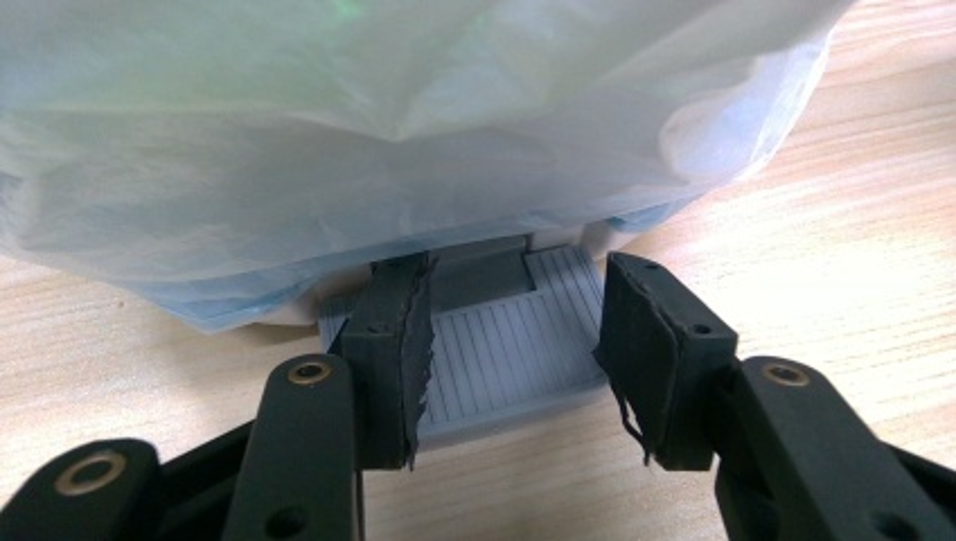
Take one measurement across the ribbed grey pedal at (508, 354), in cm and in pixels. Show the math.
Real size ≈ 2.6 cm
Edges: (491, 299), (529, 418)
Size in pixels = √((529 - 491)² + (418 - 299)²) = 125 px
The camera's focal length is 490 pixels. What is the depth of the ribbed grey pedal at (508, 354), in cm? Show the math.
Distance from the camera = focal length · real size / size in pixels = 490 · 2.6 / 125 = 10.2 cm
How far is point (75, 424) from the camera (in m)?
0.113
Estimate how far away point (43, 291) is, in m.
0.135
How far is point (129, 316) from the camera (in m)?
0.130
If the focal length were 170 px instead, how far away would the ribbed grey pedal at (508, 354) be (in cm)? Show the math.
Distance from the camera = focal length · real size / size in pixels = 170 · 2.6 / 125 = 3.5 cm
